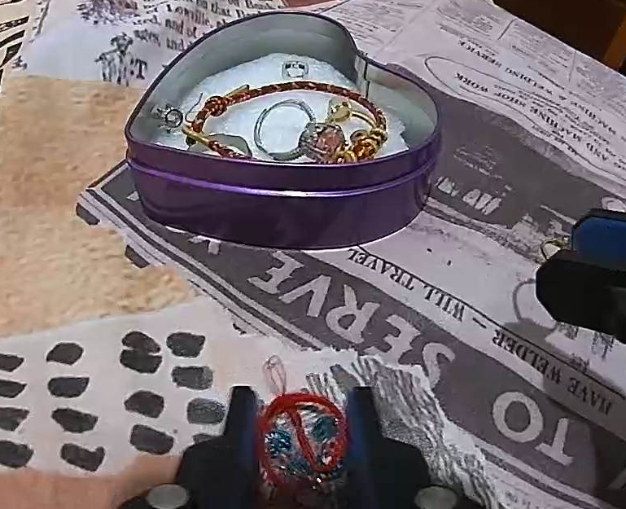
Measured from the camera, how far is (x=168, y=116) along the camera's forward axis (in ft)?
0.521

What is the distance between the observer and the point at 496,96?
217 mm

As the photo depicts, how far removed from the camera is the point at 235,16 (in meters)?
0.252

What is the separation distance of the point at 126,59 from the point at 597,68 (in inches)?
10.81

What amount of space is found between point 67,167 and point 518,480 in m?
0.179

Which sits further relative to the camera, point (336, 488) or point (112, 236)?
point (112, 236)

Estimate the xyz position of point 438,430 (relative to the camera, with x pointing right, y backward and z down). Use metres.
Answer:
(0.033, -0.123, 0.046)

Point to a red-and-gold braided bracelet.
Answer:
[288, 112]

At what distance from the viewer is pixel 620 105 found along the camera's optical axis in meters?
0.239

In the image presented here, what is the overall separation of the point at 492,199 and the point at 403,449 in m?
0.111

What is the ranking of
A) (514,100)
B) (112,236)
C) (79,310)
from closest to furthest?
(79,310), (112,236), (514,100)

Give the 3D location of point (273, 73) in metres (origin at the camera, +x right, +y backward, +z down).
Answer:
(-0.015, -0.184, -0.070)

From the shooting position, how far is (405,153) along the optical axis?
0.142 metres

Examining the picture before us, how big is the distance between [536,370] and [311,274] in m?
0.074

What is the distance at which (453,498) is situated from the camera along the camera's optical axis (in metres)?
0.075

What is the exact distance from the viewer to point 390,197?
0.494ft

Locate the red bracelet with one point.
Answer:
(304, 442)

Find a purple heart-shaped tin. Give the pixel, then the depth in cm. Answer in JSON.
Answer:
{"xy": [280, 210], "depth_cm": 14.6}

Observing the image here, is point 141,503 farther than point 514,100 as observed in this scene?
No

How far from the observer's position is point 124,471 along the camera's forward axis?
10.1cm
